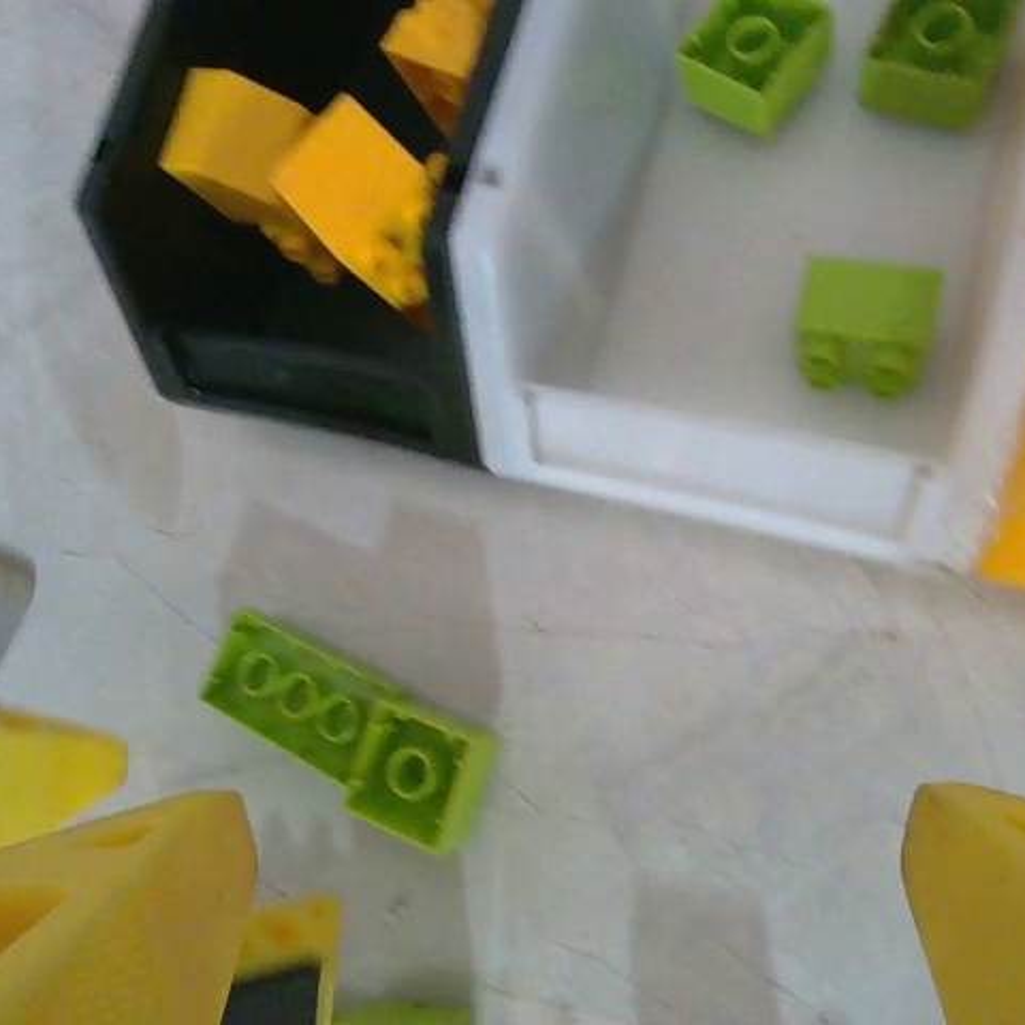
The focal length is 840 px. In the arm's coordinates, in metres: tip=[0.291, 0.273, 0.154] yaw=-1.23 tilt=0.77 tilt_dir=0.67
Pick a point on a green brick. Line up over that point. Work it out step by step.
Green brick: pixel (936, 54)
Where the gripper would land: (731, 774)
Offset right in the picture ≈ 0.068 m
Offset up in the picture ≈ 0.181 m
Picture right, in the arm's axes = (cos(yaw), sin(yaw)) = (cos(-1.23), sin(-1.23)) = (0.334, -0.942)
Picture up, in the arm's axes = (-sin(yaw), cos(yaw)) = (0.942, 0.334)
Move = offset right · picture right + offset up · picture up = 0.068 · (0.334, -0.942) + 0.181 · (0.942, 0.334) = (0.193, -0.004) m
Target = tip + move = (0.291, 0.273) + (0.193, -0.004) = (0.484, 0.269) m
Length of the move = √(0.193² + (-0.004)²) = 0.193 m
Lined up before moving (within 0.02 m)? 0.193 ≥ 0.02, so no
